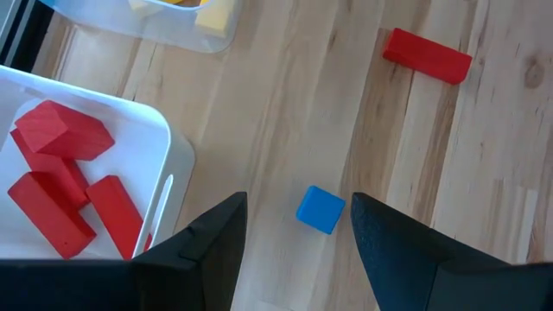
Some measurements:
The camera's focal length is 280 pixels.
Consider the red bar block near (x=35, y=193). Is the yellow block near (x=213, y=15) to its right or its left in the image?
Right
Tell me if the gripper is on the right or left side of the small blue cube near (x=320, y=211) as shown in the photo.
Left
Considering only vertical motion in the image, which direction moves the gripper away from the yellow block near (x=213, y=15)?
Down
